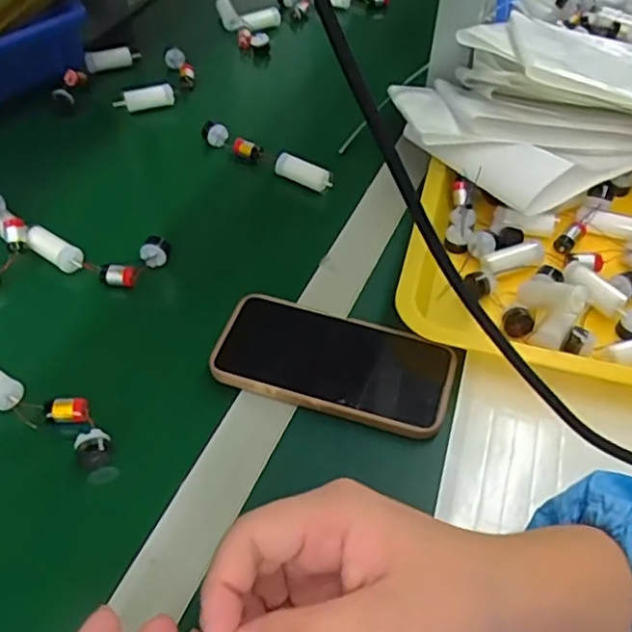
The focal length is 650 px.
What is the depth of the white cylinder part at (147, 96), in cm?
67.1
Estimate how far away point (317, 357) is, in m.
0.44
